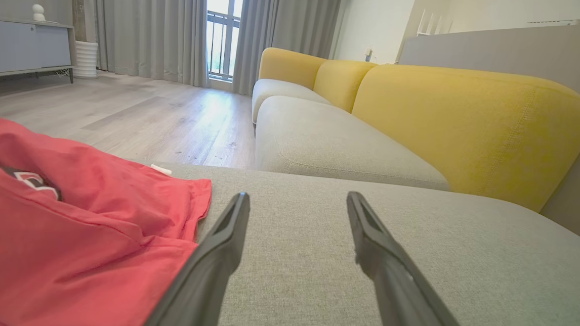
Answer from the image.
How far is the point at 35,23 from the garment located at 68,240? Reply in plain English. Around 2.62 metres, point to point.
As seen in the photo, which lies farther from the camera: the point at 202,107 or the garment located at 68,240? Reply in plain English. The point at 202,107.
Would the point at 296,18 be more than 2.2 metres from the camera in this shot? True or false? true
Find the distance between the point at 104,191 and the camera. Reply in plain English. 0.20 metres or so.
